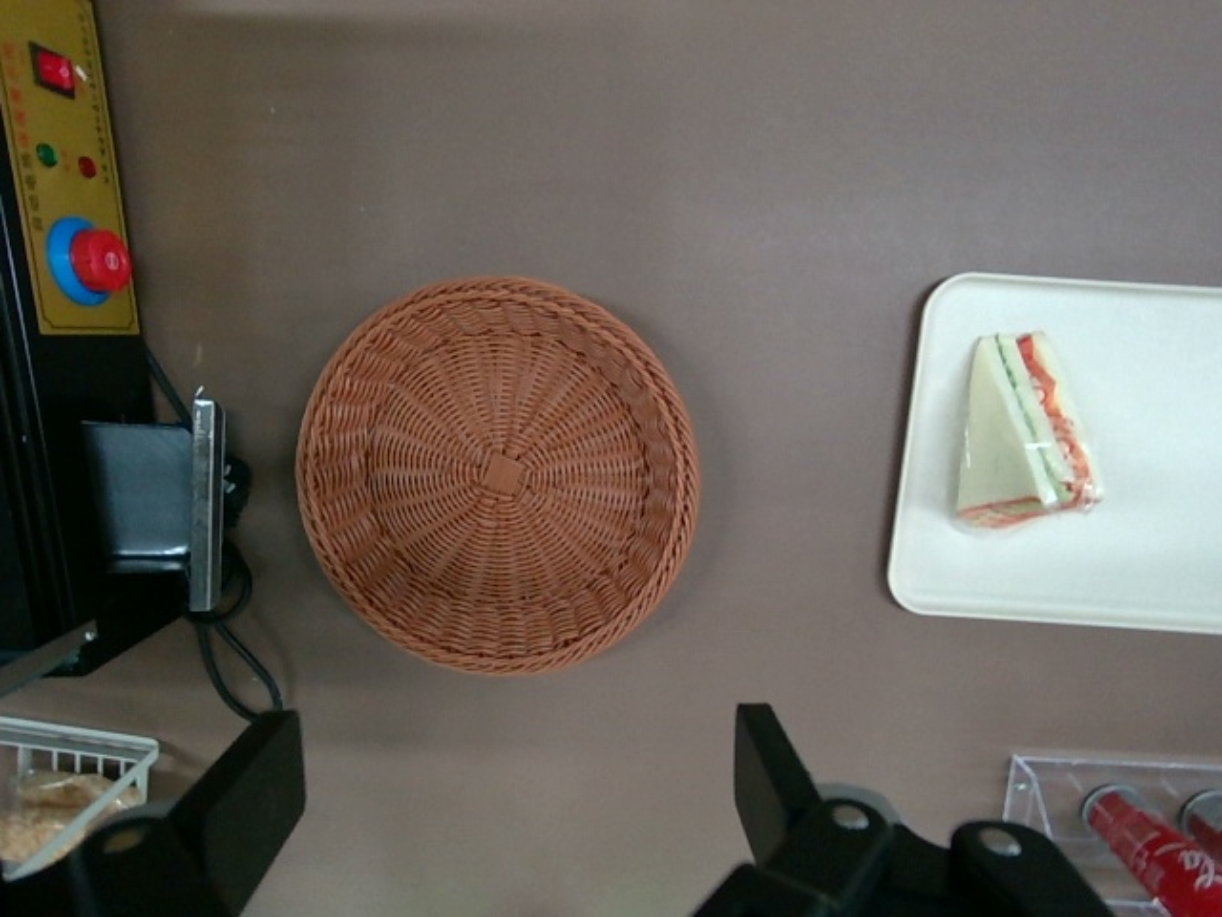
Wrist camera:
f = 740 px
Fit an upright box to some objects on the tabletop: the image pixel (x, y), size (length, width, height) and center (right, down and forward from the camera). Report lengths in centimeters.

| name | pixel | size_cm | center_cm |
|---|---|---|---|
| round wicker basket | [497, 474] | [28.6, 28.4, 5.8] | [-8.1, 1.5, 56.3] |

